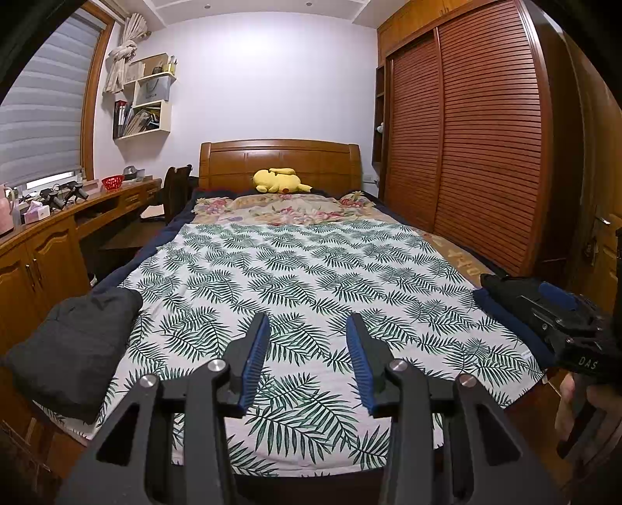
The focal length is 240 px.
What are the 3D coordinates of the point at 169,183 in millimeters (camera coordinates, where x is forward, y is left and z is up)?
(1218, 839, 457)

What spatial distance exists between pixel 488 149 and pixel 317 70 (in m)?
1.752

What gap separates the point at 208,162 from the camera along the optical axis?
1.841 meters

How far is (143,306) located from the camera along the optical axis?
0.538m

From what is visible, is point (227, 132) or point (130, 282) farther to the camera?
point (227, 132)

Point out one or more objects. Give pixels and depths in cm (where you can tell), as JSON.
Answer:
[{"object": "chair", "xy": [177, 190], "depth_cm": 136.3}, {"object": "dark grey garment", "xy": [73, 345]}, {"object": "yellow plush toy", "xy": [280, 180], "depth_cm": 181.3}, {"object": "wooden headboard", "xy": [280, 159], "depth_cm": 193.2}, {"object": "leaf-print sheet", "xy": [295, 279], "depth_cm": 73.2}, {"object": "slatted wardrobe", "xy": [474, 155], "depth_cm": 85.9}]

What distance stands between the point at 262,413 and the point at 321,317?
299 millimetres

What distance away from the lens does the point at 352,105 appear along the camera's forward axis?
191.1 centimetres

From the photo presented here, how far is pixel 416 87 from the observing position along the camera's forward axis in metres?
1.186

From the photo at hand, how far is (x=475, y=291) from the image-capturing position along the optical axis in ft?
1.941

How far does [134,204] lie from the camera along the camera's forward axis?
1448mm

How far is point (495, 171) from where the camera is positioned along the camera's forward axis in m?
0.755

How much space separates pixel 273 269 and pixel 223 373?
724 mm

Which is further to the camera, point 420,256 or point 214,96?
point 214,96

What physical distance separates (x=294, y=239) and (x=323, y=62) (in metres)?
1.883

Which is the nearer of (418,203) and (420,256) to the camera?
(420,256)

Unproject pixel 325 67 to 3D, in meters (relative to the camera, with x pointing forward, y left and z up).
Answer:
(1.715, -0.153, 1.809)

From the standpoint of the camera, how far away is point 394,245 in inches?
38.34
